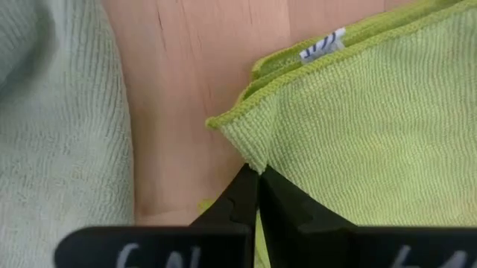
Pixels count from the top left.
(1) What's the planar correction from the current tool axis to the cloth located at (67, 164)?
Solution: Left 0.088 metres / up 0.004 metres
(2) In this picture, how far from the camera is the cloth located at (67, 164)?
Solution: ~0.109 metres
